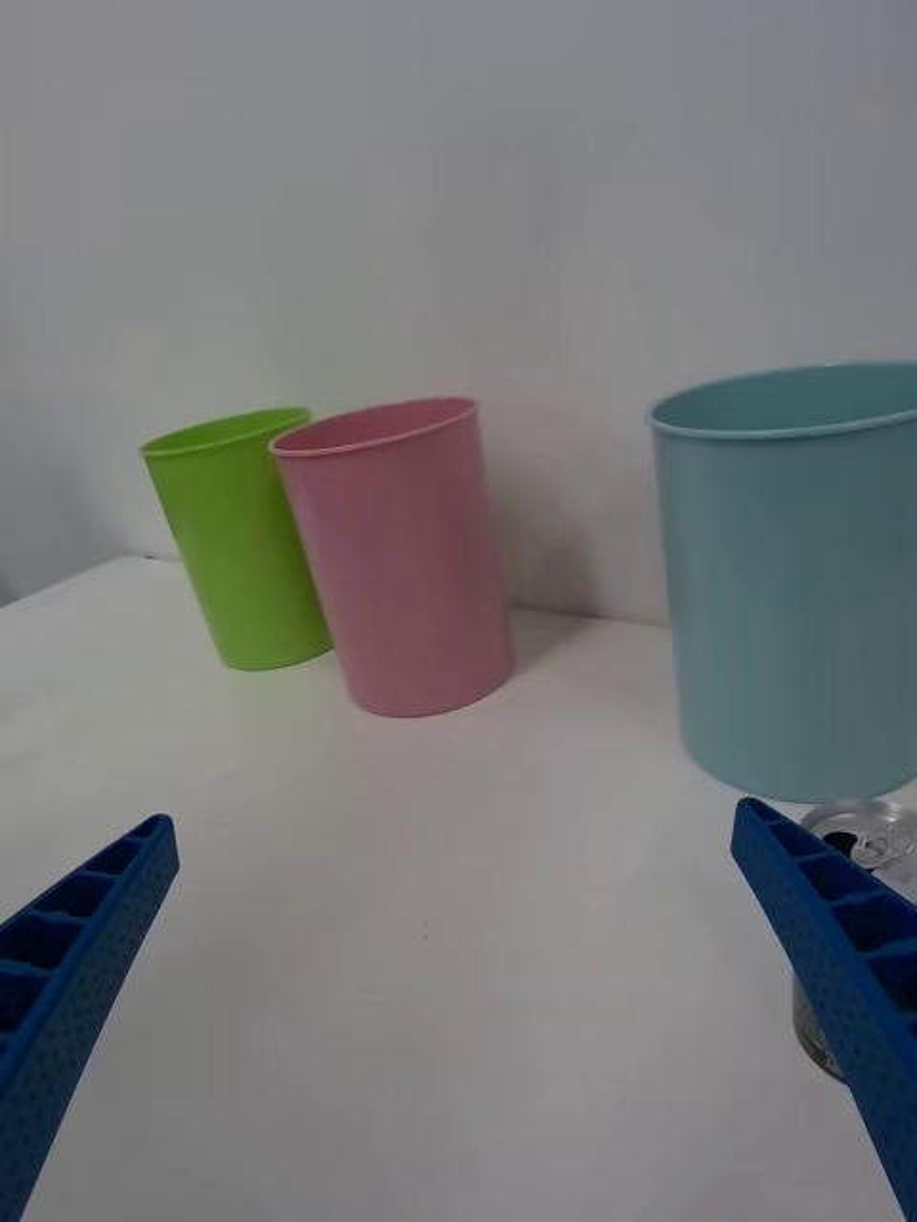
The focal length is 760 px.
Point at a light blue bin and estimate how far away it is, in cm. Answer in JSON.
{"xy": [791, 537], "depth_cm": 36.4}
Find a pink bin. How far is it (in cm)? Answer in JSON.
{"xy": [396, 527], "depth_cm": 53.4}
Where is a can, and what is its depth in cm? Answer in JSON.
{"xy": [887, 842], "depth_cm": 27.0}
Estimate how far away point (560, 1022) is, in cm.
33.8
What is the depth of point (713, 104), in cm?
46.8
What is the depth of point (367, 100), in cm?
60.1
